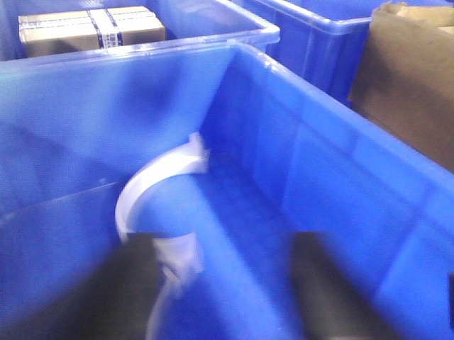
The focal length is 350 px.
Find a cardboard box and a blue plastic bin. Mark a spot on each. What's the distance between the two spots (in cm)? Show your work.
Cardboard box: at (51, 33), depth ≈ 64.7 cm
Blue plastic bin: at (299, 163), depth ≈ 36.3 cm
Gap in the image plane ≈ 45.0 cm
Depth gap = 64.7 - 36.3 = 28.4 cm
Straight-line distance = √(gap in the image plane² + depth gap²) = √(45.0² + 28.4²) = 53.2 cm
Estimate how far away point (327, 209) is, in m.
0.339
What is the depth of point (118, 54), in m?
0.373
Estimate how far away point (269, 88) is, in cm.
37.9
